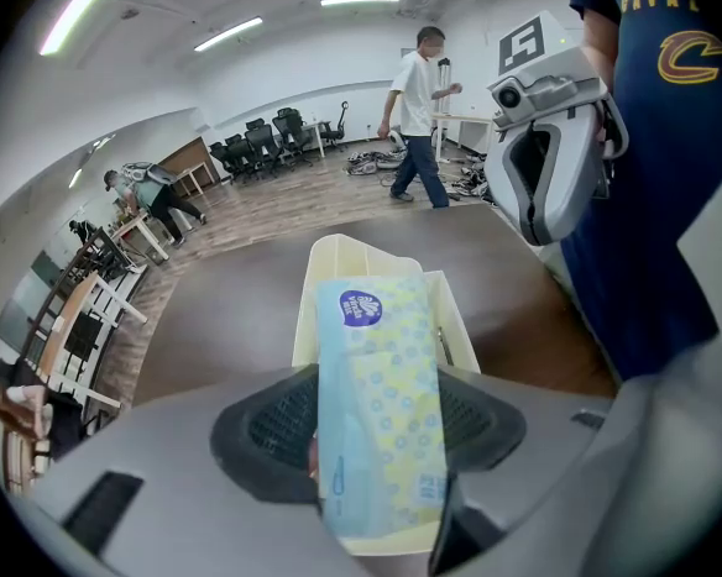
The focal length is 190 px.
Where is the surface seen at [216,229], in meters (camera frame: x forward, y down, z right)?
(2.232, -0.814, -2.063)

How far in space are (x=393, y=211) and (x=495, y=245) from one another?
1.682 m

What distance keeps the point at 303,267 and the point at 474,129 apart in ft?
14.643

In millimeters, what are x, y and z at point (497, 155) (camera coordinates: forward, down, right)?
(111, -111, 113)

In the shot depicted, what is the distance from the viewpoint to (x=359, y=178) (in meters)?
2.489

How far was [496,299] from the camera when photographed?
0.769 ft

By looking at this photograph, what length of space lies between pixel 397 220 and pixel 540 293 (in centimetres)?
29.8

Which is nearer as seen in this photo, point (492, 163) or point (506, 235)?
point (492, 163)

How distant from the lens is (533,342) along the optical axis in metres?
0.187

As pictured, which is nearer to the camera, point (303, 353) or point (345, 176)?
point (303, 353)

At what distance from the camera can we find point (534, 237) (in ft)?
0.263

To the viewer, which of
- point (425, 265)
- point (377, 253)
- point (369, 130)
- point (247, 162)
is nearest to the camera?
point (377, 253)

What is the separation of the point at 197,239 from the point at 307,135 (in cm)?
288.1

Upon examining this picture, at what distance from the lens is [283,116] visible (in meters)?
2.515

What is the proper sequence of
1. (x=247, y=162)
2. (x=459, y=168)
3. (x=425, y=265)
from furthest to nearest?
(x=247, y=162)
(x=459, y=168)
(x=425, y=265)

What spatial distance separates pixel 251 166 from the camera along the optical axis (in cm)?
343.9

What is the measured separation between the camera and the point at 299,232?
40.3 cm

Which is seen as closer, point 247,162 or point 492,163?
point 492,163

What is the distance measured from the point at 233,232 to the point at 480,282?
264.7 centimetres

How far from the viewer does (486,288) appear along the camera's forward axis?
248 mm

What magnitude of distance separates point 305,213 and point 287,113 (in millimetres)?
2538

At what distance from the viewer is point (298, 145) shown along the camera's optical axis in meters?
3.025

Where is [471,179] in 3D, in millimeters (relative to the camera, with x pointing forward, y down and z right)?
(1922, -1374, 1399)
